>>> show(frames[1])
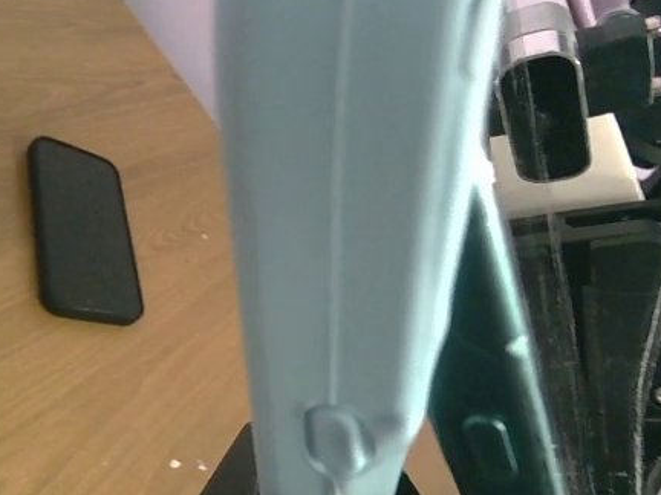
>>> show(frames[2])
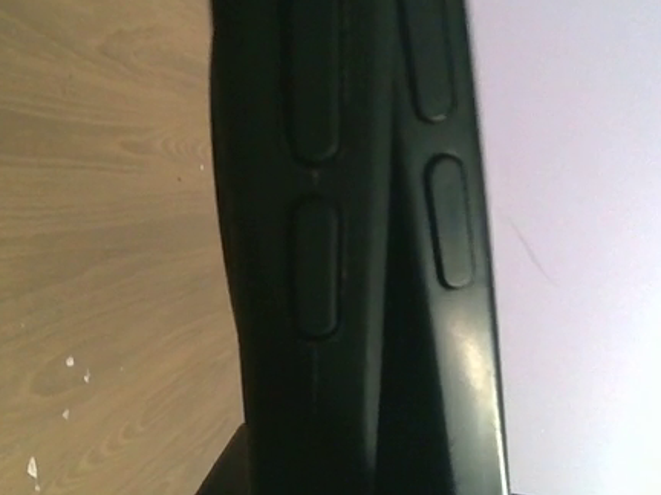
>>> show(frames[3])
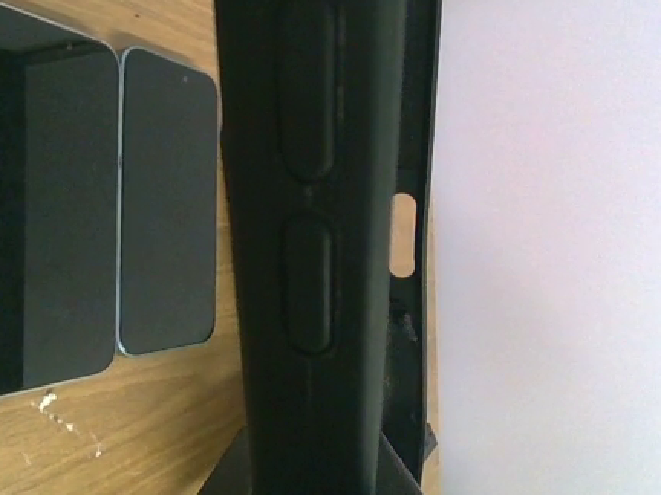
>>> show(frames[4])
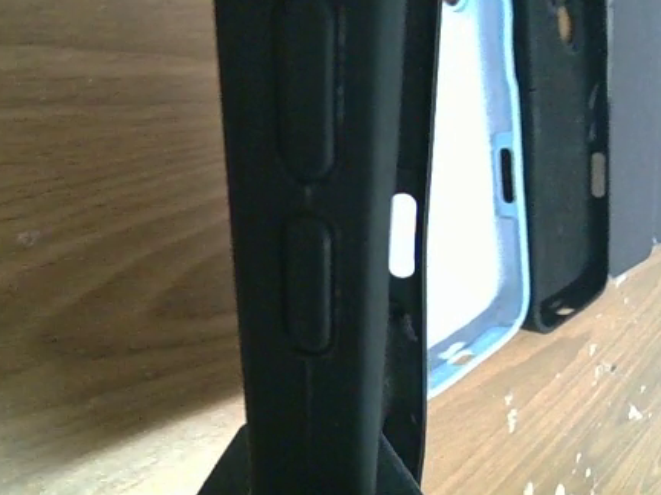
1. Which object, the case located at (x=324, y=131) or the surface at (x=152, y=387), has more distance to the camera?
The surface at (x=152, y=387) sits farther back.
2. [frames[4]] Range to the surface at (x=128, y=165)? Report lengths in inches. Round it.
About 4 inches.
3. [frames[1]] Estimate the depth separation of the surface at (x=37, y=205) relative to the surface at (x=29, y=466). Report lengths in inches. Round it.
Roughly 4 inches.
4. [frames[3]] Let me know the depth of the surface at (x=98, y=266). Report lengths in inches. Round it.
Somewhere near 10 inches.
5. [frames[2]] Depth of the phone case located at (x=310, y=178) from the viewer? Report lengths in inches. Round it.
Around 2 inches.
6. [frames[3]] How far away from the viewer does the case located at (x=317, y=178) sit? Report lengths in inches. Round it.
Its depth is about 2 inches.
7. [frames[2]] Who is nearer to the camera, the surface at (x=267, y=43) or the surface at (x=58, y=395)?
The closer one is the surface at (x=267, y=43).
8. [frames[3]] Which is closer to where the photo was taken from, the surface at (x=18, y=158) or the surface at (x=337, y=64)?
The surface at (x=337, y=64) is nearer.
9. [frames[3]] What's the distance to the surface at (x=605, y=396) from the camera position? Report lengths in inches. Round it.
28 inches, roughly.
